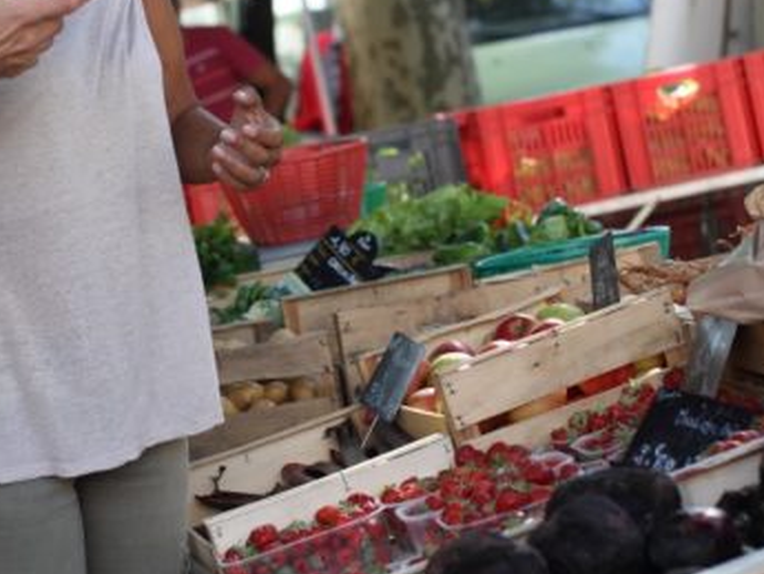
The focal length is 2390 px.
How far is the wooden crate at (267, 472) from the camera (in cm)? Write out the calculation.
Edge pixels: (191, 494), (338, 441)
Actual size ≈ 33.1 cm
Size in pixels = √((338 - 191)² + (494 - 441)²) = 156 px
Distance = focal length · actual size / size in pixels = 2390 · 33.1 / 156 = 507.1 cm
